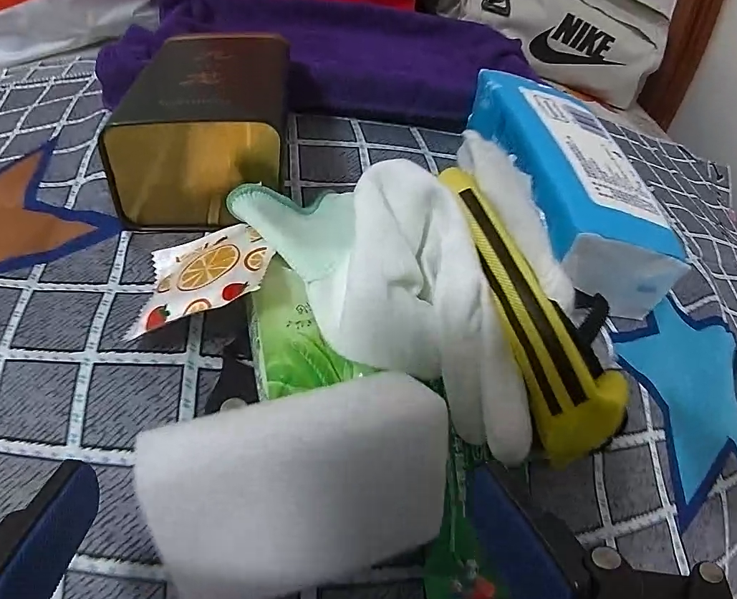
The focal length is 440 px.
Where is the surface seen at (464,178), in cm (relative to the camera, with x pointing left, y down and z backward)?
(-3.4, -4.2, -14.7)

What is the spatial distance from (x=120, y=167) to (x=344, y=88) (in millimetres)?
161

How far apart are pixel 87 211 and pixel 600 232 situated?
248 millimetres

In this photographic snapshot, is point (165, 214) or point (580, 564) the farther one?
point (165, 214)

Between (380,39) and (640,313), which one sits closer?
(640,313)

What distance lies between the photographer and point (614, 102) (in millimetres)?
487

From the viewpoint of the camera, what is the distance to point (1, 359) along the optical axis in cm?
13.3

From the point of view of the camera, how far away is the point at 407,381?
4.63 inches

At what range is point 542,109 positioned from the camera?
23.8 cm

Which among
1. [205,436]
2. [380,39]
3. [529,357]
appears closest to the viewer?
[205,436]

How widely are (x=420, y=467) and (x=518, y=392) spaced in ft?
0.129

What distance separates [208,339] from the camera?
0.162 metres

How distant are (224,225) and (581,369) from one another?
0.166 metres

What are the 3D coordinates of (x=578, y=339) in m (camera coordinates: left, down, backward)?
(-0.068, 0.011, -0.129)

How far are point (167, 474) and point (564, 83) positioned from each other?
573 mm

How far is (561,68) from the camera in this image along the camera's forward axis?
1.460ft

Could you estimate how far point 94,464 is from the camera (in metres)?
0.122

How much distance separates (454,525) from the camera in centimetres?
13.1

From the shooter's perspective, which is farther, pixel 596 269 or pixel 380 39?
pixel 380 39

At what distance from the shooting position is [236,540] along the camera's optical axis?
9.3 centimetres

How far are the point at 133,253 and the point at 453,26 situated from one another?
1.366ft

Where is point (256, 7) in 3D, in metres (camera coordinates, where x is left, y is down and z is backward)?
(0.097, -0.304, -0.371)

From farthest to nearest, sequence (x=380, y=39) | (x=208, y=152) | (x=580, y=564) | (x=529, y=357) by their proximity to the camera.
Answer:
(x=380, y=39)
(x=208, y=152)
(x=529, y=357)
(x=580, y=564)
